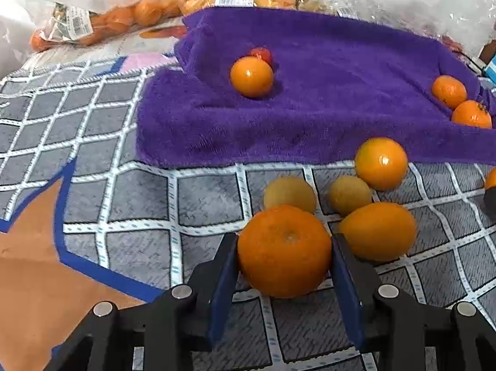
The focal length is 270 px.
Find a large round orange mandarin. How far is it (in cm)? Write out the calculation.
Location: (285, 250)
Endpoints: (237, 251), (331, 251)
Apparent span = 331 - 237 = 94 px
Real span ≈ 3.7 cm
Depth = focal length · real span / apparent span = 270 · 3.7 / 94 = 10.6 cm
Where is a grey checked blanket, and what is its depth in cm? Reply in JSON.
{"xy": [113, 174], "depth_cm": 14.1}
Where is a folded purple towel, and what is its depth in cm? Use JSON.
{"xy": [331, 95], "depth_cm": 22.5}
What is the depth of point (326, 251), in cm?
10.4
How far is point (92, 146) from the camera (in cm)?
15.5
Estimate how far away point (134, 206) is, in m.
0.13
